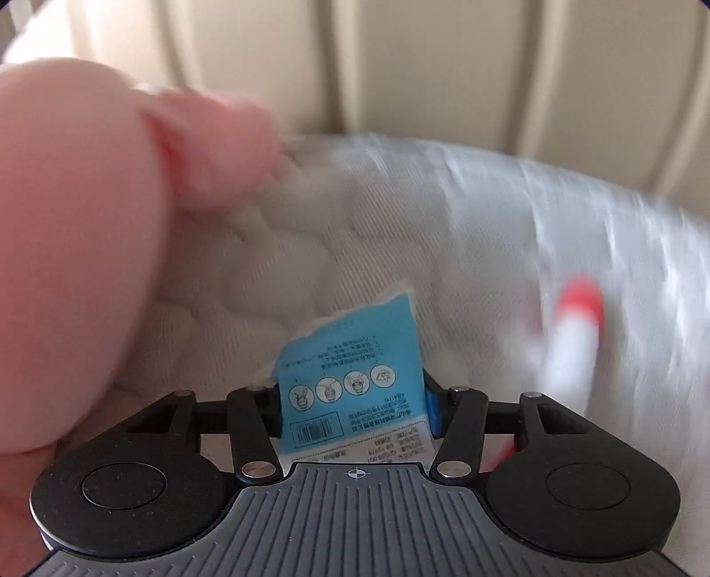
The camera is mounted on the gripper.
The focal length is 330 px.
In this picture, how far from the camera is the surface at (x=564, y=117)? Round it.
About 23 centimetres.

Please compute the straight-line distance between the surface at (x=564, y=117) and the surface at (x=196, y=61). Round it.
Around 38 centimetres.

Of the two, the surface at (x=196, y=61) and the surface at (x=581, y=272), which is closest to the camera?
Closer: the surface at (x=581, y=272)

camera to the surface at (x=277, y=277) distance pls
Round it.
Depth: 23 centimetres.

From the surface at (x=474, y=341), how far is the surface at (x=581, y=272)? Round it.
Roughly 12 centimetres.

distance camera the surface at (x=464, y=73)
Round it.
Close to 23 centimetres.

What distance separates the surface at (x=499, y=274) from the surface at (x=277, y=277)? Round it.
Straight line: 16 centimetres.

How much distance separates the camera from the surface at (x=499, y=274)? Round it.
The depth is 22 centimetres.

